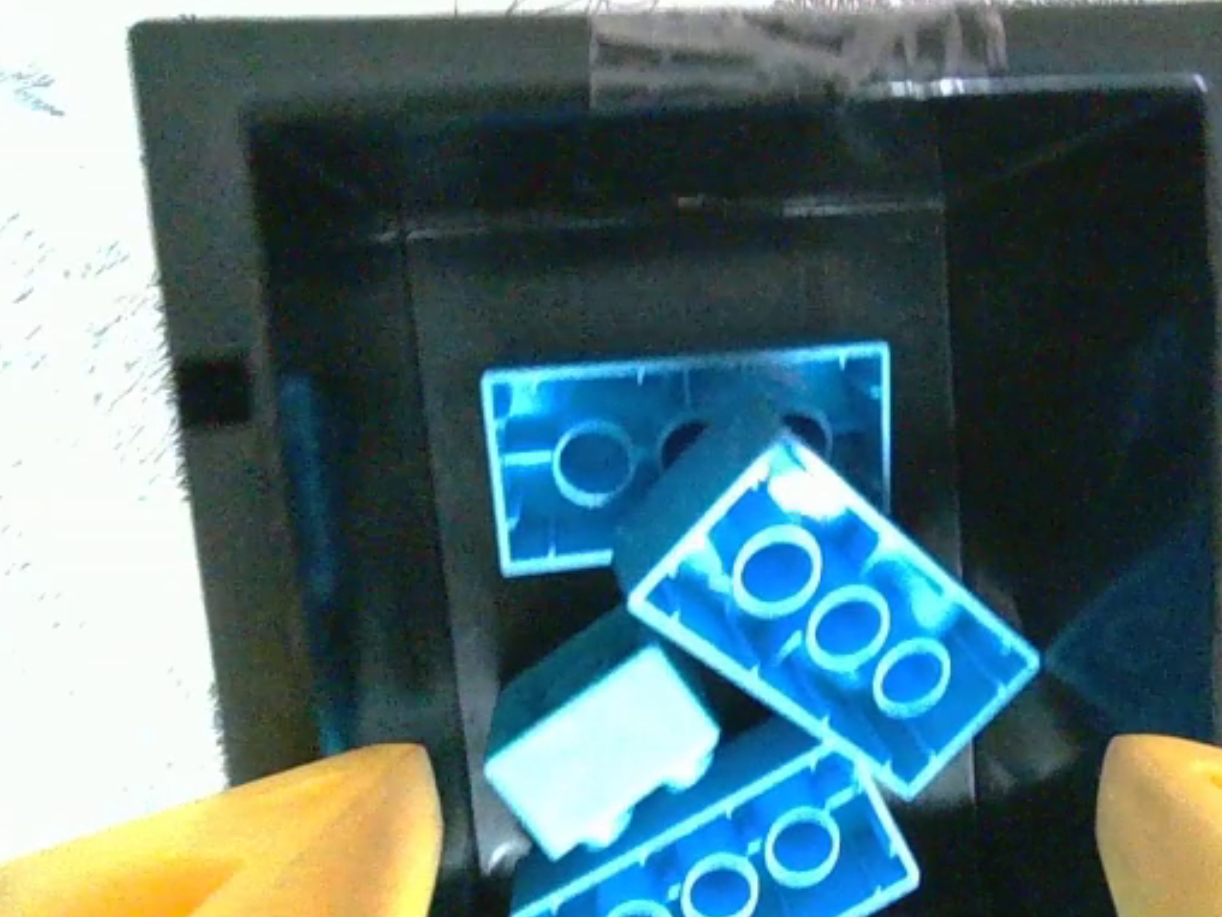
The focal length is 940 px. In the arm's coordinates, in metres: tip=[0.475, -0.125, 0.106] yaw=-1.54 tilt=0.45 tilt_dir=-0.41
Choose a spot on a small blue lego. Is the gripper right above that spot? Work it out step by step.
Small blue lego: at (607, 725)
Spot straight below the gripper: (708, 666)
Offset right in the image ≈ -0.014 m
Offset up in the image ≈ -0.012 m
Image right, in the arm's axes = (cos(yaw), sin(yaw)) = (cos(-1.54), sin(-1.54)) = (0.031, -1.000)
Image up, in the arm's axes = (-sin(yaw), cos(yaw)) = (1.000, 0.031)
Move = offset right × image right + offset up × image up = -0.014 × (0.031, -1.000) + (-0.012) × (1.000, 0.031) = (-0.012, 0.014) m
New position = tip + move = (0.475, -0.125) + (-0.012, 0.014) = (0.463, -0.111) m
Length of the move = √((-0.012)² + 0.014²) = 0.018 m
Lined up (within 0.02 m)? 0.018 < 0.02, so yes
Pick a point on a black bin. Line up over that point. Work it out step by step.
Black bin: at (1076, 340)
Spot straight below the gripper: (708, 666)
Offset right in the image ≈ 0.055 m
Offset up in the image ≈ 0.045 m
Image right, in the arm's axes = (cos(yaw), sin(yaw)) = (cos(-1.54), sin(-1.54)) = (0.031, -1.000)
Image up, in the arm's axes = (-sin(yaw), cos(yaw)) = (1.000, 0.031)
Move = offset right × image right + offset up × image up = 0.055 × (0.031, -1.000) + 0.045 × (1.000, 0.031) = (0.047, -0.054) m
New position = tip + move = (0.475, -0.125) + (0.047, -0.054) = (0.522, -0.179) m
Length of the move = √(0.047² + (-0.054)²) = 0.072 m
Lined up to begin with (within 0.02 m)? 0.072 ≥ 0.02, so no
